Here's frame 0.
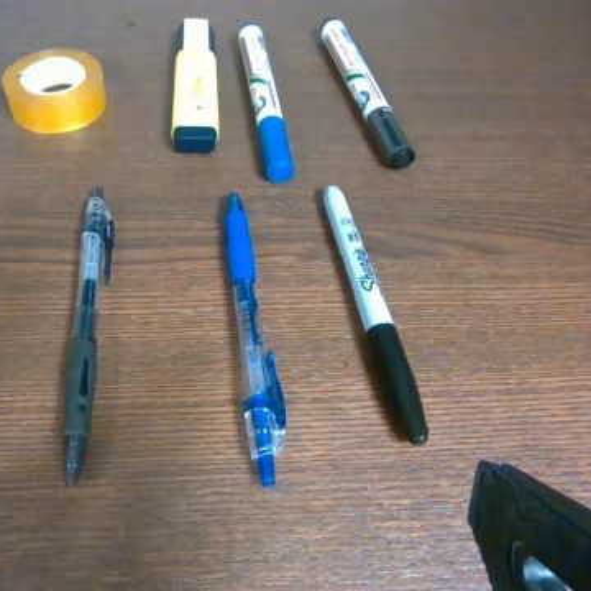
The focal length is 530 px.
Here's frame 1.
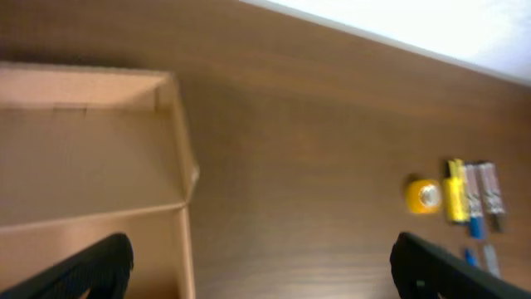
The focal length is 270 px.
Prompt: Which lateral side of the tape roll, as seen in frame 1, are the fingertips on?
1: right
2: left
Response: 2

